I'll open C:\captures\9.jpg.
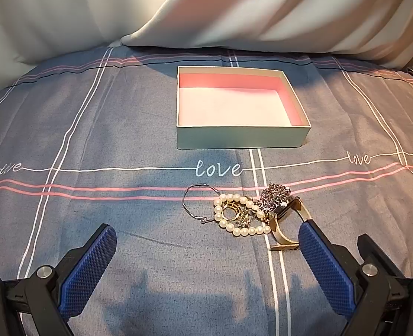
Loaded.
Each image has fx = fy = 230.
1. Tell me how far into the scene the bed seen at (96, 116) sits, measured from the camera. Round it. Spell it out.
Thirty-seven centimetres.
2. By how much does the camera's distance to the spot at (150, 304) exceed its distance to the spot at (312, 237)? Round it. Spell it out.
Ten centimetres.
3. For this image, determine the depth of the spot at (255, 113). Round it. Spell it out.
Thirty-nine centimetres.
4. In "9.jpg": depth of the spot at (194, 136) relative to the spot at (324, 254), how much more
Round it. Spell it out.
Twenty-three centimetres.
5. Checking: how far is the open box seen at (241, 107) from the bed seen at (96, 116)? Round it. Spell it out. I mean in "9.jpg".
Twenty-six centimetres.
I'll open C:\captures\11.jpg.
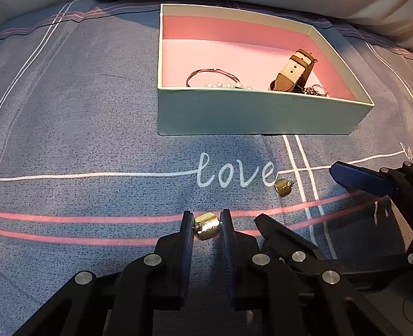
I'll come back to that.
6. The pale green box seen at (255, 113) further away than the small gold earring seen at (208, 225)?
Yes.
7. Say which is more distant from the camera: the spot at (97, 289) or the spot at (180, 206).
The spot at (180, 206).
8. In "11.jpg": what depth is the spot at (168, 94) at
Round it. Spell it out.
Fourteen centimetres.
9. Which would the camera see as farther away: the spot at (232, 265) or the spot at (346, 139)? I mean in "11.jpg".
The spot at (346, 139).
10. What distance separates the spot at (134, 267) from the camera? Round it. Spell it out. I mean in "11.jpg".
Eight centimetres.
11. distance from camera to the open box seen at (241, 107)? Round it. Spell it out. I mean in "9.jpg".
Thirty-nine centimetres.
